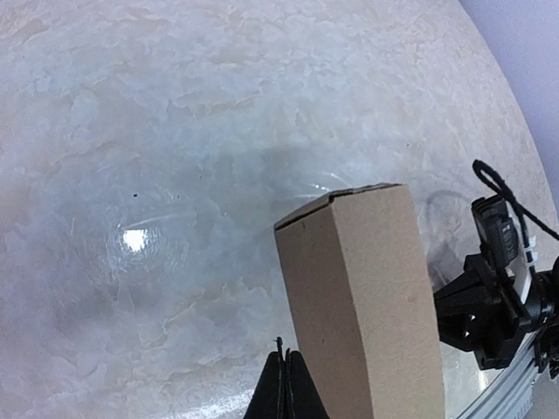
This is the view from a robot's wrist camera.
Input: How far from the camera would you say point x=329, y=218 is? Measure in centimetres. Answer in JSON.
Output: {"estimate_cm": 15.4}
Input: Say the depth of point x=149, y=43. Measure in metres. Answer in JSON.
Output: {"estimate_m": 0.231}
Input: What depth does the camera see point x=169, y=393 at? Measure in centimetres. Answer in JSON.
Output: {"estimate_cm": 17.8}
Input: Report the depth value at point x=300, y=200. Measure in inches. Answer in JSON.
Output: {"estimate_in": 9.7}
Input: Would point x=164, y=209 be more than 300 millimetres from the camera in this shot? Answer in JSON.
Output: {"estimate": false}
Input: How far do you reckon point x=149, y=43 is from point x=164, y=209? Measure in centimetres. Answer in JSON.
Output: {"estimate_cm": 15.5}
